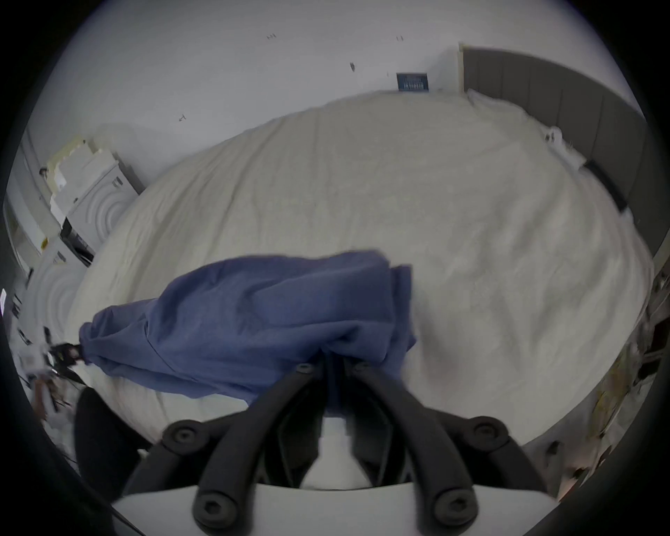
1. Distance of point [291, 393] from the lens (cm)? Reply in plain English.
6.6 cm.
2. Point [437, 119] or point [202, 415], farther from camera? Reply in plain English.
My answer is point [437, 119].
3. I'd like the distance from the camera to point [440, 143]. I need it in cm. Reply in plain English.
The camera is 30.5 cm from point [440, 143].
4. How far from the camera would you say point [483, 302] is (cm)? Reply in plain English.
That's 14.5 cm.
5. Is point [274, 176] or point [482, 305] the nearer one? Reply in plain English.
I'd say point [482, 305].
